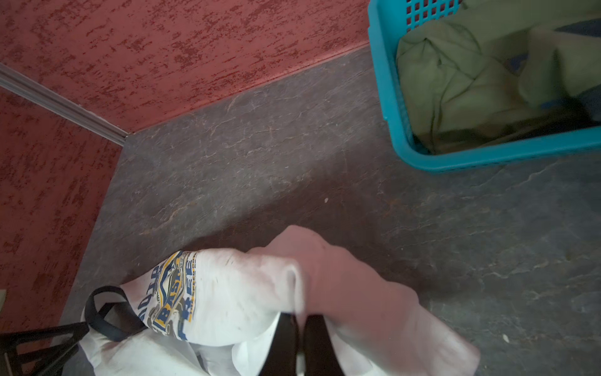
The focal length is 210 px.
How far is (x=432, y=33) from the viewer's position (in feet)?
0.882

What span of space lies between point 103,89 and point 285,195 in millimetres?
578

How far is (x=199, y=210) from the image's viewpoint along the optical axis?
1.426ft

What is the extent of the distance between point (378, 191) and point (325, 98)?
201mm

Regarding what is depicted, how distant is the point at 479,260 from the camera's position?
9.17 inches

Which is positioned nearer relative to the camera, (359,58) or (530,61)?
(530,61)

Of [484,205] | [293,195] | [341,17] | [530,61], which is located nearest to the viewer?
[530,61]

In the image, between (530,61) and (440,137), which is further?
(440,137)

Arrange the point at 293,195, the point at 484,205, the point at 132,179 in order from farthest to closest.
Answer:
1. the point at 132,179
2. the point at 293,195
3. the point at 484,205

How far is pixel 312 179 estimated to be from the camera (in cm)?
35.3

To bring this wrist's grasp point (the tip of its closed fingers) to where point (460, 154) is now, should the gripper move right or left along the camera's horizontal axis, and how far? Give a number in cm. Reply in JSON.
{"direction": "right", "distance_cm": 14.2}

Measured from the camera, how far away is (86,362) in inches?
16.34

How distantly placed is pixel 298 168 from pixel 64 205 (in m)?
0.675

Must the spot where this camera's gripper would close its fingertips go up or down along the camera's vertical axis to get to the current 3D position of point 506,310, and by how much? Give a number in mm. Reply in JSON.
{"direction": "down", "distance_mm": 69}

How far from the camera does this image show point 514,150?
166 mm

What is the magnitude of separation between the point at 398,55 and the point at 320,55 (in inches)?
7.24

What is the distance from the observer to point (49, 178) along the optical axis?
1.822ft

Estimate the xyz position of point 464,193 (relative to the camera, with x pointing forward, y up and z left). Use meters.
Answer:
(0.260, -0.012, -0.207)

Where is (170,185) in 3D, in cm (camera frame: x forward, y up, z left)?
(50.2, -0.5, 30.1)

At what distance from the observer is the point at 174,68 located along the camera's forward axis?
490 mm

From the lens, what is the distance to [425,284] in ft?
0.804

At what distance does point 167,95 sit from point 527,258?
740 mm

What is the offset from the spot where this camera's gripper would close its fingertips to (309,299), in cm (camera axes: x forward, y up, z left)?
(-0.9, 0.7, -0.6)

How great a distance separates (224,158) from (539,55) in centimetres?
46.1

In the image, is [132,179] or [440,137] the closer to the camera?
[440,137]

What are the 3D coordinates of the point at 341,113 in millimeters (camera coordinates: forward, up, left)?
(375, 116, -79)

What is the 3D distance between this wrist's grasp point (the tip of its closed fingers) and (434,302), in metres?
0.223
